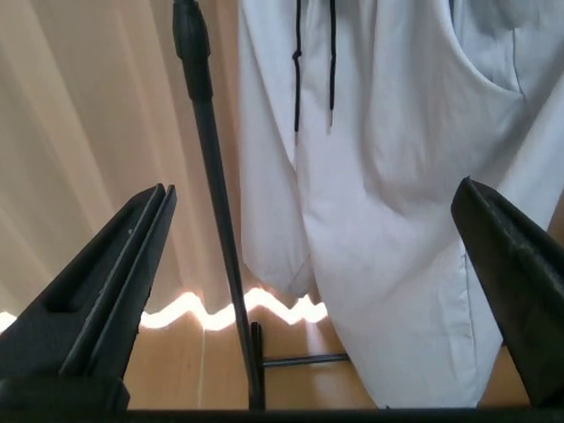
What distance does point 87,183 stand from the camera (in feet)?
2.36

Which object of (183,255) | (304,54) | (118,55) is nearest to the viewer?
(304,54)

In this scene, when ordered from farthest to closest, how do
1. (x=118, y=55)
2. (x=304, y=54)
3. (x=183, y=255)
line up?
(x=183, y=255), (x=118, y=55), (x=304, y=54)

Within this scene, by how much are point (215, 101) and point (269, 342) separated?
60.4 centimetres

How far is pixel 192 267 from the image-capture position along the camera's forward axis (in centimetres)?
88.0

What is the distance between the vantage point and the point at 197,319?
989 millimetres

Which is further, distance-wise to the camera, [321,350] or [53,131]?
[321,350]

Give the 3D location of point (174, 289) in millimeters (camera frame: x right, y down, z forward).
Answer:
(-264, 192, 938)

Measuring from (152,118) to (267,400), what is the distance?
2.111 ft

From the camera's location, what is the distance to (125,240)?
0.497 feet

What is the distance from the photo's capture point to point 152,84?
601mm

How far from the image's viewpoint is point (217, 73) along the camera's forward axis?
0.60 m

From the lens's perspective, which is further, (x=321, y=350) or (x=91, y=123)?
(x=321, y=350)

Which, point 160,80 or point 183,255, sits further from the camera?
point 183,255

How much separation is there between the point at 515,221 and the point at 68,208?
2.597ft

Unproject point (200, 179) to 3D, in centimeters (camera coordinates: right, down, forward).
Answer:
(-15.5, -6.2, 72.6)

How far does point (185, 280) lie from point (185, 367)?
211 millimetres

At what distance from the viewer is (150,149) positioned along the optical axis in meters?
0.68

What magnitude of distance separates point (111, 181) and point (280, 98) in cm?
43.1

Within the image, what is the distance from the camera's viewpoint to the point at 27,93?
598 mm

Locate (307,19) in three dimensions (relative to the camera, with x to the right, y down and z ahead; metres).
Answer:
(0.026, -0.199, 0.392)

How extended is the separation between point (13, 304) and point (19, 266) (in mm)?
160

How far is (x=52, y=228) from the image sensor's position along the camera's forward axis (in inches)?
31.01
